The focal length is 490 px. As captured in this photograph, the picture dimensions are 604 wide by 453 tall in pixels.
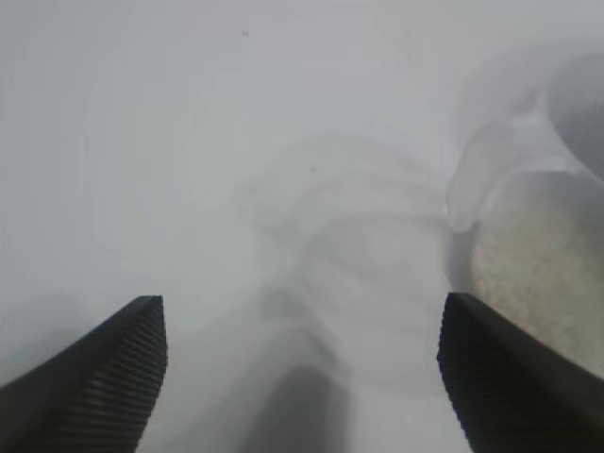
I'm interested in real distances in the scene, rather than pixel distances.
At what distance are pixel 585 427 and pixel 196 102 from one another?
0.226 m

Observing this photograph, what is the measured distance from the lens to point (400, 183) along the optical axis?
22.3cm

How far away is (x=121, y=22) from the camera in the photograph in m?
0.295

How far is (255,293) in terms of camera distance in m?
0.182

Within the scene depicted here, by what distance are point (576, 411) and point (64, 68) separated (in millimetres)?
276

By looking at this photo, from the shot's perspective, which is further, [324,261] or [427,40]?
[427,40]

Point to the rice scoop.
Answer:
(538, 226)

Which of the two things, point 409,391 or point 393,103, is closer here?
point 409,391

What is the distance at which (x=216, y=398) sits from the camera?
15.7cm

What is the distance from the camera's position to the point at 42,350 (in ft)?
0.538

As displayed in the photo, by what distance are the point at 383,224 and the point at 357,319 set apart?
0.047 meters

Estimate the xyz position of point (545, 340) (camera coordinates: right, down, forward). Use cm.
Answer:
(7.9, 4.2, 16.4)

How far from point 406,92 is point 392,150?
0.161 feet

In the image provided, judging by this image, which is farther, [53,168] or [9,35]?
[9,35]

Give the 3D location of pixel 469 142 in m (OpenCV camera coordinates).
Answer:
(0.081, -0.036, 0.244)

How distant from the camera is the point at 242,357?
166mm

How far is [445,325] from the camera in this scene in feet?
0.390

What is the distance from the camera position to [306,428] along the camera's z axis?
152mm
